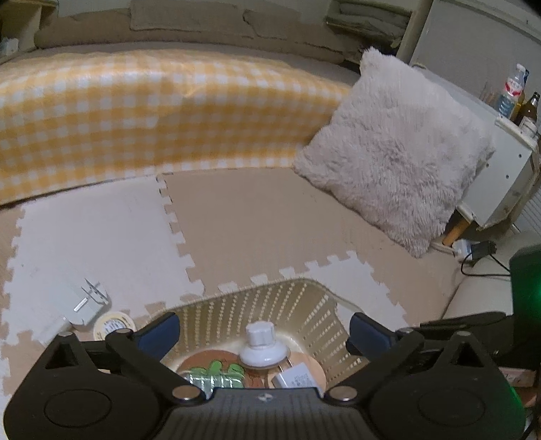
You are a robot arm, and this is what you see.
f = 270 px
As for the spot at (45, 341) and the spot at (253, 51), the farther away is the spot at (253, 51).
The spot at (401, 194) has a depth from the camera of four hundred seventy-three millimetres.
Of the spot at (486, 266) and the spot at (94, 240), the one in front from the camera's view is the spot at (94, 240).
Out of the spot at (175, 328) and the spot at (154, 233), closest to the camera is the spot at (175, 328).
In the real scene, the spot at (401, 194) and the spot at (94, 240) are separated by five hundred thirty-eight millimetres, point to point.
